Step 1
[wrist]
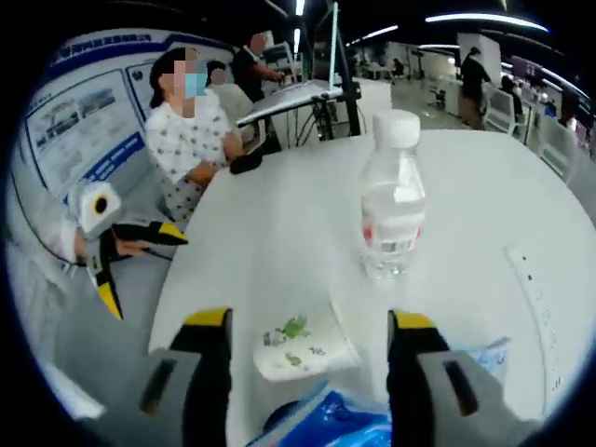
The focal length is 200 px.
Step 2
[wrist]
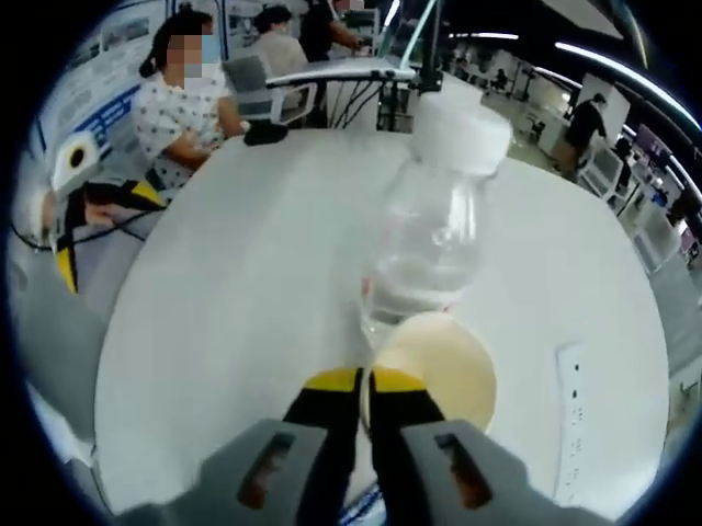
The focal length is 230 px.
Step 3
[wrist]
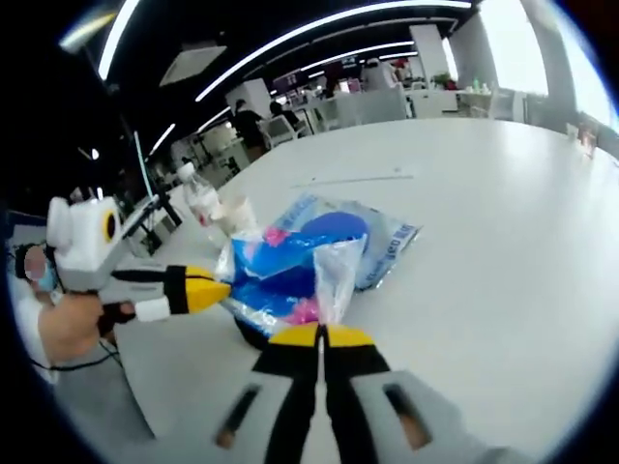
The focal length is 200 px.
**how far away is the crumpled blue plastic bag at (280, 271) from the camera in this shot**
15.6 cm

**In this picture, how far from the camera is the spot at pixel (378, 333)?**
16.3 cm

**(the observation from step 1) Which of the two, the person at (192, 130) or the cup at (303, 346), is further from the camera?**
the person

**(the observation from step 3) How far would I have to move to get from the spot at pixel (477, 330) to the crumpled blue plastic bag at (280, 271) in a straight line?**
18.1 cm

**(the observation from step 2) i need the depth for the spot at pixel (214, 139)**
66.5 cm

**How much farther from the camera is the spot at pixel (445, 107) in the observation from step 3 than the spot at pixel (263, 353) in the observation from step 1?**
250.2 cm

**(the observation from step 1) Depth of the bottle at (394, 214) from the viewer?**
13.2 cm

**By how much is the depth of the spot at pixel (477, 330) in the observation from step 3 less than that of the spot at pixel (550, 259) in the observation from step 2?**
12.8 cm

